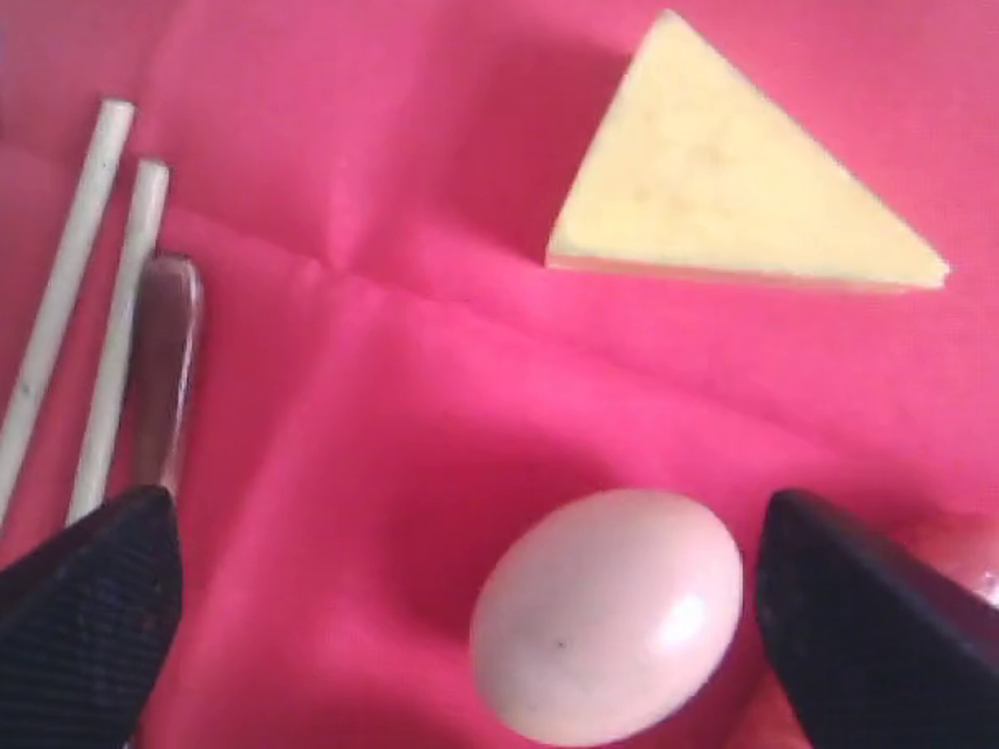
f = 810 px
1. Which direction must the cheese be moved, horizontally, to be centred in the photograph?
left
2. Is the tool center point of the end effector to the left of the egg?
yes
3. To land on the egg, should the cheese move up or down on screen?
down
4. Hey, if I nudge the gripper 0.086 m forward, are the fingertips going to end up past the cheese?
yes
